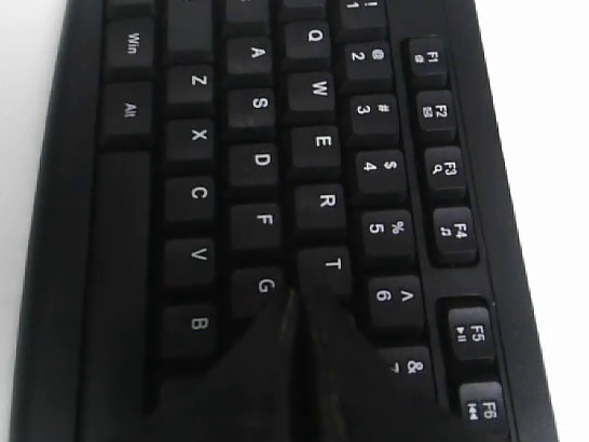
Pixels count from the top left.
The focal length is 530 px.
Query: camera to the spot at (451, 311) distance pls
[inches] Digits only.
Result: 5.8
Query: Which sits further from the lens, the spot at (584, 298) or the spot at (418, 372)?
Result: spot at (584, 298)
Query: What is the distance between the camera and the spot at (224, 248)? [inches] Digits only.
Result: 6.1
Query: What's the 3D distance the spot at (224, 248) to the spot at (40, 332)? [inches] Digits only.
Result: 2.2
